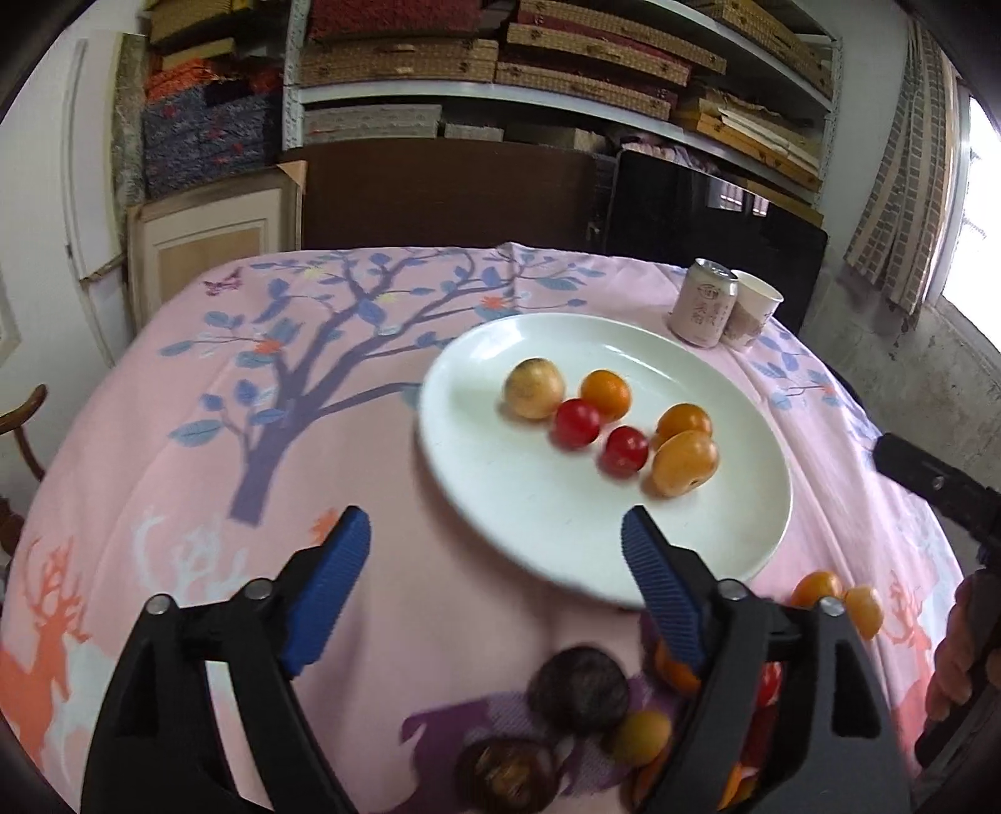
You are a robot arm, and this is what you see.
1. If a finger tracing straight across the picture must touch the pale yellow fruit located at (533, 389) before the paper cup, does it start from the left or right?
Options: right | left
left
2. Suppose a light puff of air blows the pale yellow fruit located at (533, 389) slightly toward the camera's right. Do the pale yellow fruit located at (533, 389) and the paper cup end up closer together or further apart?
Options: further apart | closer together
closer together
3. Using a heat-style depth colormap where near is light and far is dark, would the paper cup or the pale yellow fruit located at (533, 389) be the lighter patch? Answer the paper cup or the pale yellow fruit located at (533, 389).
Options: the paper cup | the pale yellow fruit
the pale yellow fruit
